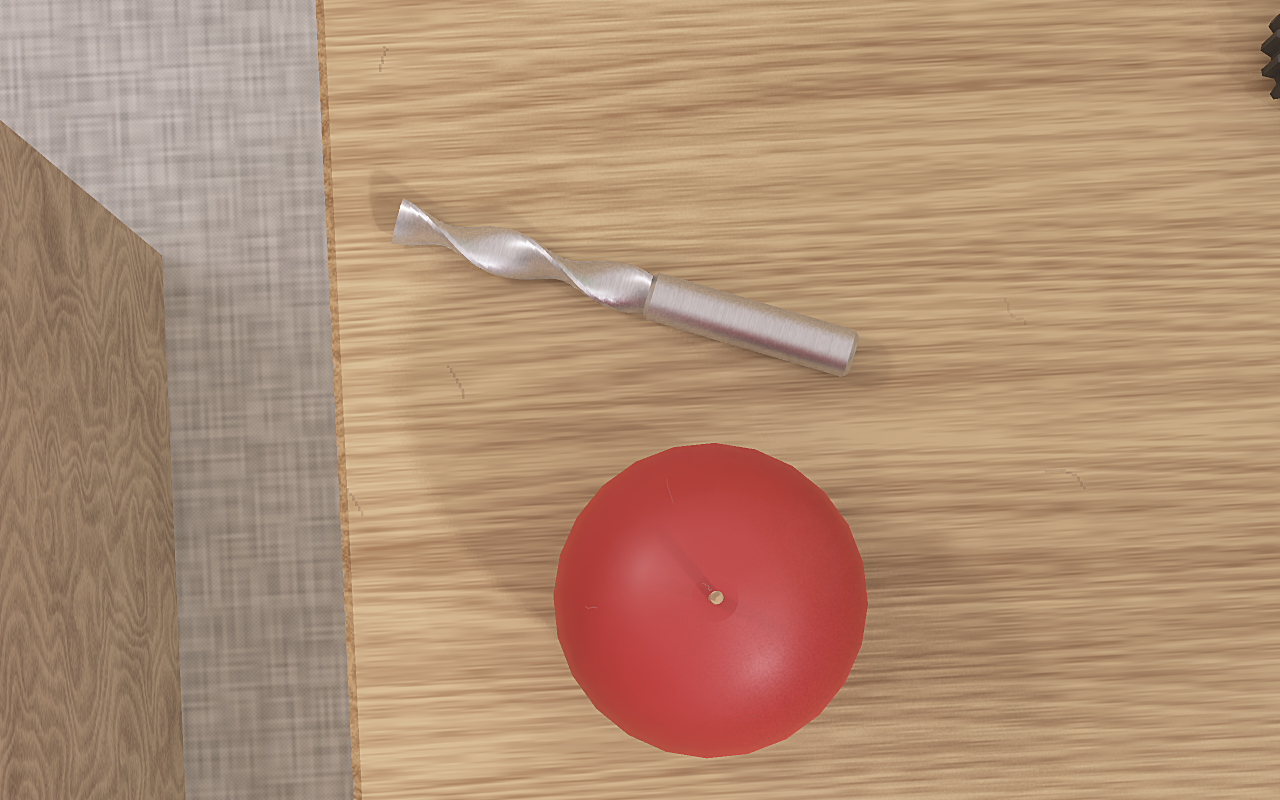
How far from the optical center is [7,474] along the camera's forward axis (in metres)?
1.12

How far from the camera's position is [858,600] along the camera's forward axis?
0.57 m

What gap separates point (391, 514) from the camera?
0.61 meters

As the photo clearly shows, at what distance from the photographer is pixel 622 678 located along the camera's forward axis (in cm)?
55.7

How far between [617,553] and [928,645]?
0.284ft

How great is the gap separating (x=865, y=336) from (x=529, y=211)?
0.08m

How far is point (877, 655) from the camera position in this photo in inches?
23.92

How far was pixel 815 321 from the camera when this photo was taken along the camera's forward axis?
605 mm

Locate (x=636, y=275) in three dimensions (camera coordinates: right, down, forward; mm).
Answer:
(-1, -26, 606)

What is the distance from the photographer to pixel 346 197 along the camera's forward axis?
0.61 metres

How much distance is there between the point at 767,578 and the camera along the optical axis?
1.809 ft

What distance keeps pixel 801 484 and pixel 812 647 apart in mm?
34

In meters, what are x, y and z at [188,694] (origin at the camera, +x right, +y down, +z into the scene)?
(-0.243, 0.159, 1.534)

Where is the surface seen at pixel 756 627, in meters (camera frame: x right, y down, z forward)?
(0.023, 0.044, 0.550)

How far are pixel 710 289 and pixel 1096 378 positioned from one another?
0.09 meters

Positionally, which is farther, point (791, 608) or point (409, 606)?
point (409, 606)

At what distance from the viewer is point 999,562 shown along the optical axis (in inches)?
23.99

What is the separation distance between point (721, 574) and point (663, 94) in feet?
0.40

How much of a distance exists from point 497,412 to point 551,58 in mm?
78
